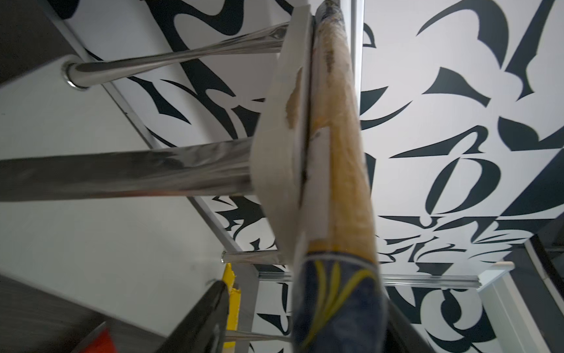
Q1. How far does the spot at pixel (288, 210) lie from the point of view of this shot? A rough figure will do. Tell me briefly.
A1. Seen from the camera, the spot at pixel (288, 210) lies at a depth of 8 cm.

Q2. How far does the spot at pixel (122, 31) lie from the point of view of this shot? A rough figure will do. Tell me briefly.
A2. Seen from the camera, the spot at pixel (122, 31) lies at a depth of 34 cm.

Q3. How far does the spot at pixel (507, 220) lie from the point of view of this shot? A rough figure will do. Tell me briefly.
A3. Seen from the camera, the spot at pixel (507, 220) lies at a depth of 58 cm.

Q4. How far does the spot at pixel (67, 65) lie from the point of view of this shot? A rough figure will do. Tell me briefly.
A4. Seen from the camera, the spot at pixel (67, 65) lies at a depth of 25 cm.

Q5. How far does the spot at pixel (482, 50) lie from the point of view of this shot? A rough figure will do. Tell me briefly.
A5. Seen from the camera, the spot at pixel (482, 50) lies at a depth of 29 cm.

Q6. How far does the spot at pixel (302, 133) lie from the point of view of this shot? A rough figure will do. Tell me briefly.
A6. Seen from the camera, the spot at pixel (302, 133) lies at a depth of 9 cm.

